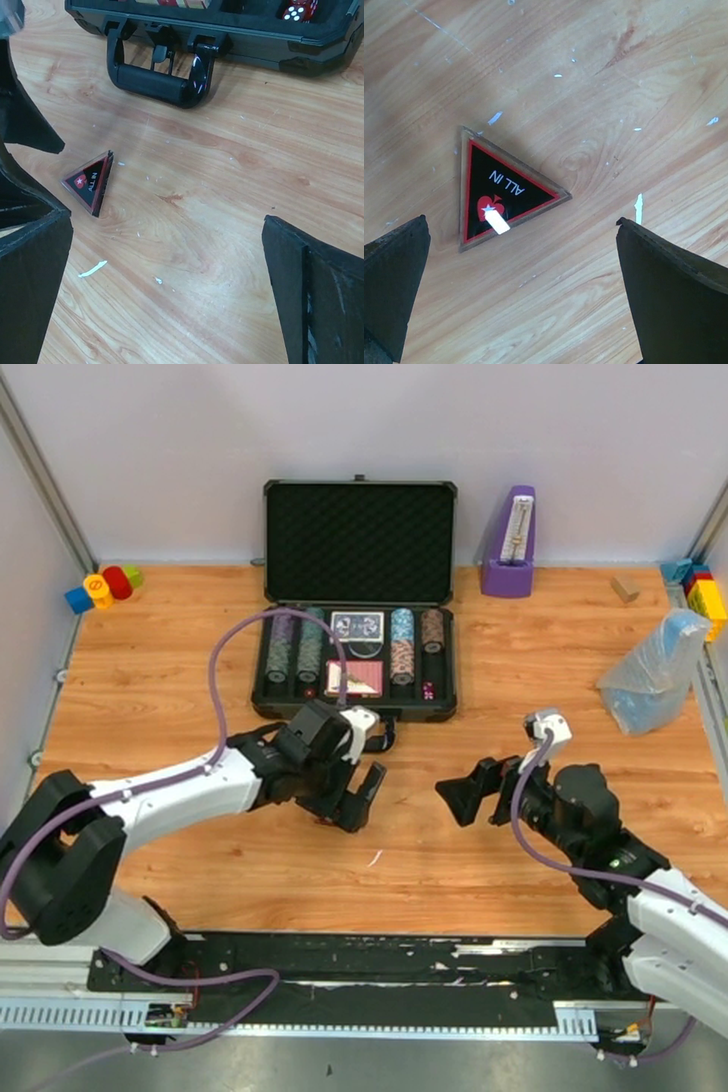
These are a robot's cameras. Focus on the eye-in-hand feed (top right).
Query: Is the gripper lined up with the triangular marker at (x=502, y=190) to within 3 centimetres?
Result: Yes.
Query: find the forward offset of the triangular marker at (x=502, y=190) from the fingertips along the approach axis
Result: About 2.8 centimetres.
